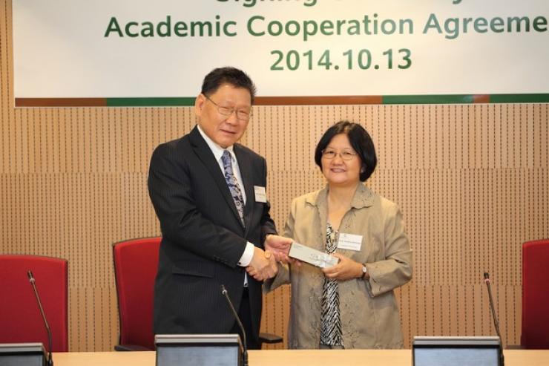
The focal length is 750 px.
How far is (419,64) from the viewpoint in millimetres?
5449

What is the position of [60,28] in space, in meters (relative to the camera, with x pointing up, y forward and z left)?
(1.14, 5.55, 1.59)

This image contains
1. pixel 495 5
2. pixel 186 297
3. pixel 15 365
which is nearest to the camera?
pixel 15 365

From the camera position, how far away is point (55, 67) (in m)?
5.56

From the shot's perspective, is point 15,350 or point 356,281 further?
point 356,281

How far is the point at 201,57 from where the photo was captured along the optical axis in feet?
18.1

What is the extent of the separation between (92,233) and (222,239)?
2381 mm

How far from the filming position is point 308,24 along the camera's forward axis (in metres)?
5.47

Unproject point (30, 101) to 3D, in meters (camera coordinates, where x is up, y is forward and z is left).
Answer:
(0.61, 5.64, 1.84)

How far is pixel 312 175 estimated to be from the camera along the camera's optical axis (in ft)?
18.6

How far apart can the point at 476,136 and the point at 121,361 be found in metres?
3.29

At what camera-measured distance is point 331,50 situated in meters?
5.48

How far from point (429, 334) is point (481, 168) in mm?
1308

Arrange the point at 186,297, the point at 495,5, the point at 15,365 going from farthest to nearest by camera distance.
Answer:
the point at 495,5 > the point at 186,297 > the point at 15,365

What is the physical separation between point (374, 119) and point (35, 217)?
2.68 meters

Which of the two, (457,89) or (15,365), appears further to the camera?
(457,89)

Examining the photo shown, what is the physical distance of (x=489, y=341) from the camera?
2617mm

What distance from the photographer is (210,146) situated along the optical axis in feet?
12.7

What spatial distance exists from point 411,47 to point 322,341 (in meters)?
2.46

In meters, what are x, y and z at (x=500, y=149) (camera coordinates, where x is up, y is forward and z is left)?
(0.25, 5.55, -1.67)

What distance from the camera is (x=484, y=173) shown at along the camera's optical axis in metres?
5.56

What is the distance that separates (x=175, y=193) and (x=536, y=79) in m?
3.05
